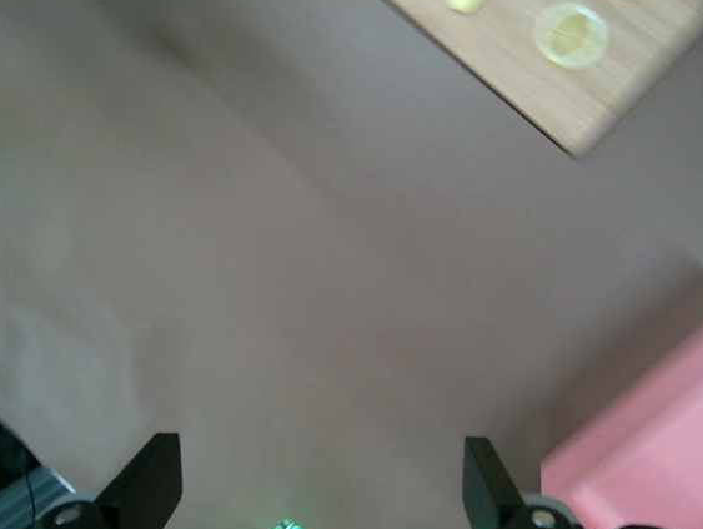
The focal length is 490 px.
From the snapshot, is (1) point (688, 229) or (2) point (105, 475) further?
(2) point (105, 475)

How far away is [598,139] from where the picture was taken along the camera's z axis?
508mm

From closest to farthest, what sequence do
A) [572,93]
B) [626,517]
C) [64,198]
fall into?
[572,93] → [626,517] → [64,198]

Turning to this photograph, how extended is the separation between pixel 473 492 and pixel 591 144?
18.79 inches

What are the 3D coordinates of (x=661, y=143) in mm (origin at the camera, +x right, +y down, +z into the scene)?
(322, -126, 494)

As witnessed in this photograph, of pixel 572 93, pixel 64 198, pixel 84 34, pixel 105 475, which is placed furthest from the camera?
pixel 105 475

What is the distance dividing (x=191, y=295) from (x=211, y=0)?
37.6cm

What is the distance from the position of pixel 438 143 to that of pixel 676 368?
363mm

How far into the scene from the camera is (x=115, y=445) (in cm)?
74.8

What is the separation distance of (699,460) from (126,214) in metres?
0.775

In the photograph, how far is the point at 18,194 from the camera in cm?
71.7

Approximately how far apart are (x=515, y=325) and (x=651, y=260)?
0.160 meters

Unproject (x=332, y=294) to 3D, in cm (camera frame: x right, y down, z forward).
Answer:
(-2.4, 3.8, 61.4)

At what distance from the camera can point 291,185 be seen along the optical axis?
0.604 m

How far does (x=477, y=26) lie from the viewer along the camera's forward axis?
0.511 metres

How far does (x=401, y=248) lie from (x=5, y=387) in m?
0.694

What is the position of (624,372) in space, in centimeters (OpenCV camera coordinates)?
(31.0, 12.2, 53.8)

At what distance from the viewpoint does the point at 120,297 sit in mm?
699

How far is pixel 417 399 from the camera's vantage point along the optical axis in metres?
0.607

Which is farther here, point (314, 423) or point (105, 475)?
point (105, 475)

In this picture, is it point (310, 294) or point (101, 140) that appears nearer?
point (310, 294)

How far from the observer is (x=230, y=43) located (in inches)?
23.40

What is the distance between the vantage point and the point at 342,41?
559mm
